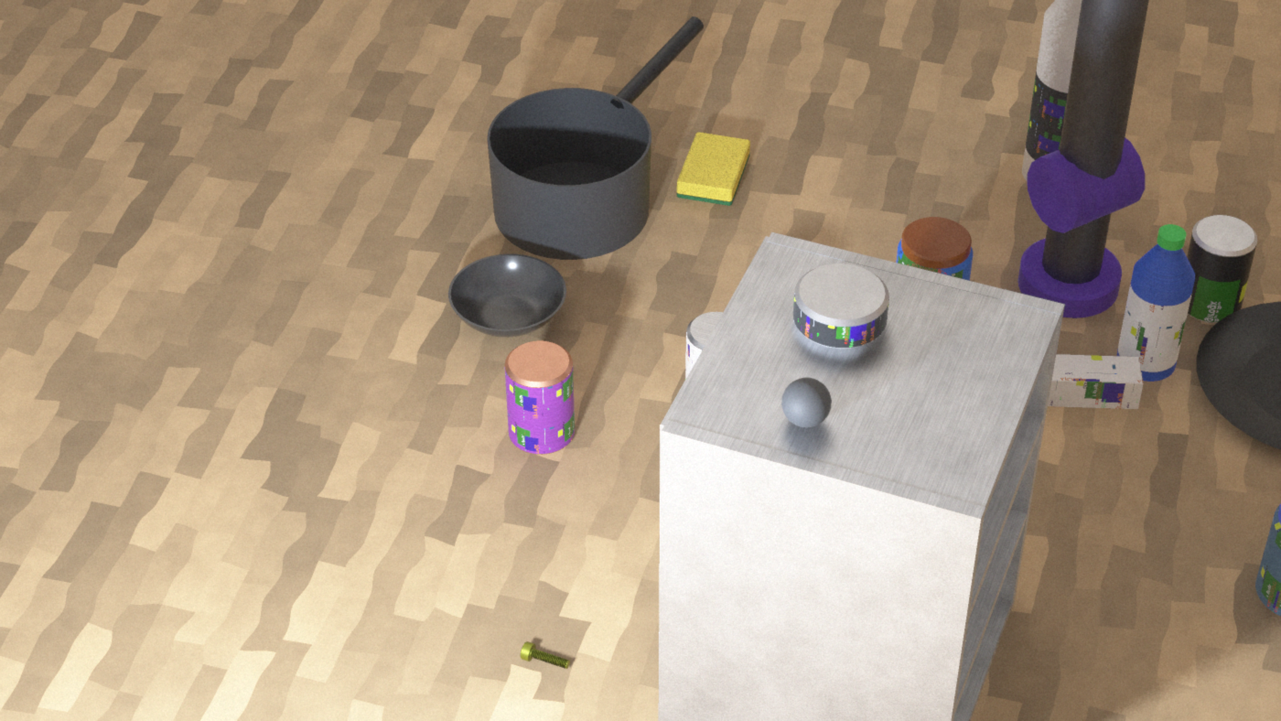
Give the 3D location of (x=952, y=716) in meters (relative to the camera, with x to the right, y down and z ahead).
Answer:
(0.284, 0.324, 2.025)

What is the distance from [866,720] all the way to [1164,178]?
41.64 inches

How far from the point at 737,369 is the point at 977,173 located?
3.169ft

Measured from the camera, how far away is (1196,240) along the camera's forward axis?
8.446 ft

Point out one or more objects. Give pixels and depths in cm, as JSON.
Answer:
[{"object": "ball", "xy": [806, 402], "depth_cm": 188.9}, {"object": "sponge", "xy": [713, 168], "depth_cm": 280.7}]

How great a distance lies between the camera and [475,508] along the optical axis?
94.86 inches

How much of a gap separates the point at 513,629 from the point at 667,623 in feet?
0.843

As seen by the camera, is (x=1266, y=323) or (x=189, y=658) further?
(x=1266, y=323)

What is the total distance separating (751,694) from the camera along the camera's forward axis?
6.894 ft

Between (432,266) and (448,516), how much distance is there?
0.419 meters

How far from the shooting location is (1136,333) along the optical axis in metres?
2.519

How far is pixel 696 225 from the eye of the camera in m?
2.765

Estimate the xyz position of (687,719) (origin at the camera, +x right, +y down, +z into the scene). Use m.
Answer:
(0.046, 0.349, 2.165)

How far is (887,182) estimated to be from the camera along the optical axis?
282.7 cm

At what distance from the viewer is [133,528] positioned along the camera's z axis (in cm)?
238.8

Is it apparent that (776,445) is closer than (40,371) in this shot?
Yes

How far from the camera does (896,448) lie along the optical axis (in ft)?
6.230

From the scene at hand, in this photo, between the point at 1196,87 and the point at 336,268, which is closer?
the point at 336,268
